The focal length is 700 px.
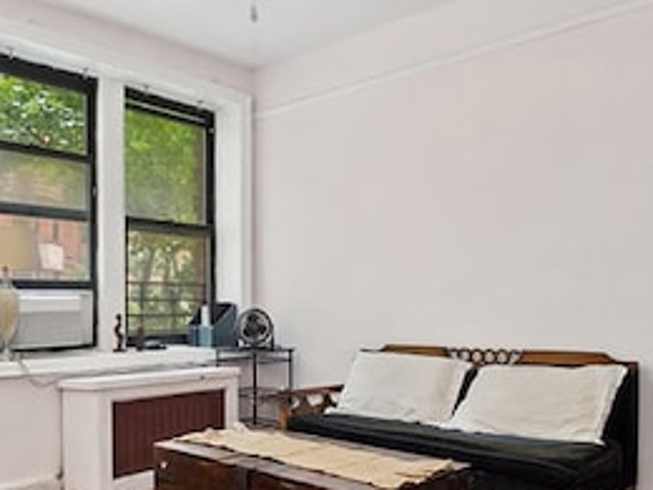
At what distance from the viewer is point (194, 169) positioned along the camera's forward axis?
5.39 metres

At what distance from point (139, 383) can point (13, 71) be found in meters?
2.05

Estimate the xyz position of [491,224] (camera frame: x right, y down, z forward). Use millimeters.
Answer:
(921, -93, 4258)

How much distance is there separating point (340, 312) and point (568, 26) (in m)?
2.16

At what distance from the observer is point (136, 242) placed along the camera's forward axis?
4.86 metres

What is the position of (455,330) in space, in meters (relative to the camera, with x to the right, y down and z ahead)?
(0.75, 0.54, 4.35)

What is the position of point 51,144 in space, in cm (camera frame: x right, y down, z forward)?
(-178, -63, 434)

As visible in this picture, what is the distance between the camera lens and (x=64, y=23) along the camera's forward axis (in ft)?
13.9

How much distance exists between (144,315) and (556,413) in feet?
9.14

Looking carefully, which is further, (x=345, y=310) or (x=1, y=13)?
(x=345, y=310)

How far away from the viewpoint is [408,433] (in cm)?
361

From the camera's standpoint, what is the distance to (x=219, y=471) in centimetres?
274

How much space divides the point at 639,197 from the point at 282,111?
253 centimetres

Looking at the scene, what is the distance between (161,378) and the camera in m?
4.14

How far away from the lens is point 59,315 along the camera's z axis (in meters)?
4.28

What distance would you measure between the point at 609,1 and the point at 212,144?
9.35 feet

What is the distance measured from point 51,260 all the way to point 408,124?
2.44m

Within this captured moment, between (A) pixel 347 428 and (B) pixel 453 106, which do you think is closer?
(A) pixel 347 428

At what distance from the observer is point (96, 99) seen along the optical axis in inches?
180

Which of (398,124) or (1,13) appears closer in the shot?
(1,13)

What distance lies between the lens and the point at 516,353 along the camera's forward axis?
4077 mm
